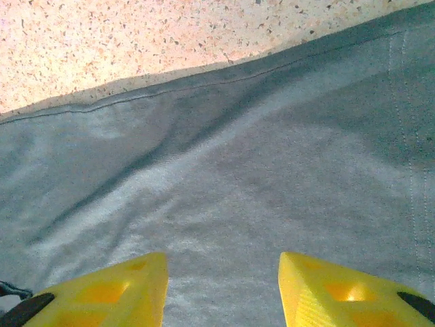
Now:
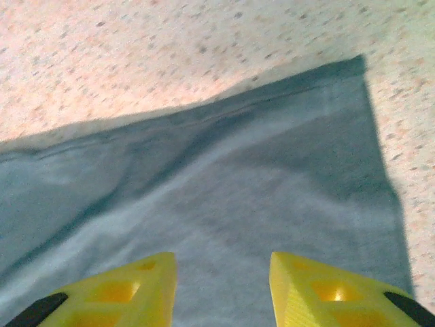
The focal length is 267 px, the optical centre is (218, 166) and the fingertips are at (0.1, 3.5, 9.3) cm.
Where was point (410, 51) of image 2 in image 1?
out of view
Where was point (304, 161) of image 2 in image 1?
[360, 121]
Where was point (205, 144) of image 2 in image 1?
[254, 99]
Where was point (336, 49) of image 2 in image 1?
out of view
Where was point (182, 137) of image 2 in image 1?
[231, 93]
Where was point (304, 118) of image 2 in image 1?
[364, 72]
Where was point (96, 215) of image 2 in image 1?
[140, 170]
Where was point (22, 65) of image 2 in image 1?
[79, 19]
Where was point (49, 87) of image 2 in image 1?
[102, 42]
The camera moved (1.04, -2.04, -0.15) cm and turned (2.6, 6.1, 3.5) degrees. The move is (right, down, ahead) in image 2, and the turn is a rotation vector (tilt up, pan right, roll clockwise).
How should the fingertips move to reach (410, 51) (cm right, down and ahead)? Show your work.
Same point in image 1: out of view, so can't triangulate
Depth ≈ 13.9 cm
Right of the camera ≈ 10.2 cm
Down from the camera ≈ -6.1 cm
From the fingertips = (right, down, depth) - fingertips = (10.2, -6.1, 13.9) - (0.1, 3.5, 9.3) = (10.1, -9.6, 4.6) cm
Between the fingers? no
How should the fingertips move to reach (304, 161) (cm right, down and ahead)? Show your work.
Same point in image 1: (360, 121)
Lens distortion: small
Without the rotation = (360, 121) rotated by (-2.6, -6.1, -3.5) degrees = (322, 128)
Parallax in y = 128 - 161 = -33 px
Pixels from centre = 128 - 166 = -38 px
Depth = (focal length * move down - pixels from centre * move ahead) / parallax = (267 * (-2.04) - (-38) * (-0.15)) / (-33) = (-544.68 - 5.7) / (-33) = -550.38 / (-33) = 16.7 cm
Right of the camera = (x - centre x) * depth / focal length = (304 - 218) * 16.7 / 267 = 5.4 cm
Down from the camera = (y - centre y) * depth / focal length = (161 - 166) * 16.7 / 267 = -0.3 cm
From the fingertips = (right, down, depth) - fingertips = (5.4, -0.3, 16.7) - (0.1, 3.5, 9.3) = (5.3, -3.8, 7.4) cm
Between the fingers? no
